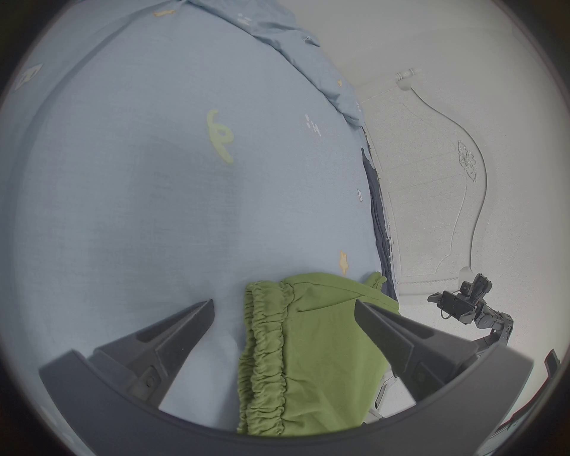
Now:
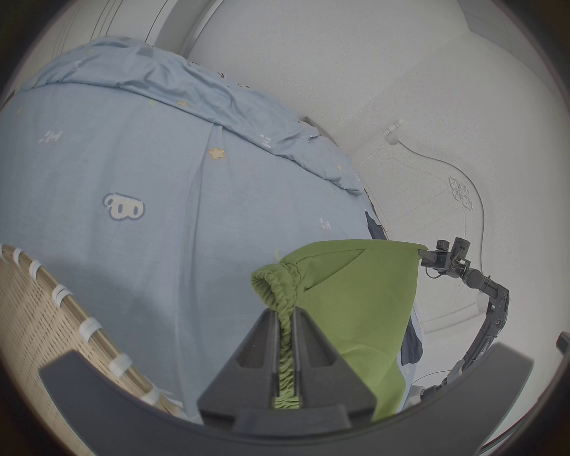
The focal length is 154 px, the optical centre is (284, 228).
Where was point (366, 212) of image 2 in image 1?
[362, 149]
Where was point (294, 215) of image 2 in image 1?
[263, 91]
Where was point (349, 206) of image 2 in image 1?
[344, 131]
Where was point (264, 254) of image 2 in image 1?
[182, 110]
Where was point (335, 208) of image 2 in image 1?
[327, 120]
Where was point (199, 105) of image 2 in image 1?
out of view
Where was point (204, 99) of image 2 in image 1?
out of view
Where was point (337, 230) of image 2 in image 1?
[328, 143]
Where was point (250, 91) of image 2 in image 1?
out of view
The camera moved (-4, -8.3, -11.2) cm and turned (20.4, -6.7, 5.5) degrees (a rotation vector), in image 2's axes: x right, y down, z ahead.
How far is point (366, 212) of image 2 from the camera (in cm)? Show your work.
In image 1: (362, 149)
Lens distortion: too large to triangulate
Depth ≈ 78.5 cm
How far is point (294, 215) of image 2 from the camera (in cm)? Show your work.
In image 1: (263, 91)
Lens distortion: too large to triangulate
Depth ≈ 32.7 cm
